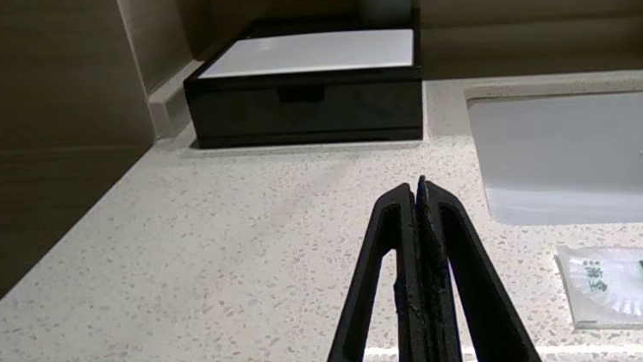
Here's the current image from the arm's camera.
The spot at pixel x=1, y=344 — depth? 32.7 cm
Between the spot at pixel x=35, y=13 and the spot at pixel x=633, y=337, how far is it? 54.9 cm
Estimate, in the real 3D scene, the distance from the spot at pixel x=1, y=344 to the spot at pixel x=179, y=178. 20.7 cm
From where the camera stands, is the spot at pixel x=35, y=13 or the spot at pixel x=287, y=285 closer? the spot at pixel x=287, y=285
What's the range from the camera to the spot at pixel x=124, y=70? 55.5 cm
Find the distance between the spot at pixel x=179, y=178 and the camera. 50.1 cm
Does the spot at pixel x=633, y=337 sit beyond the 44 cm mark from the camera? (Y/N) N
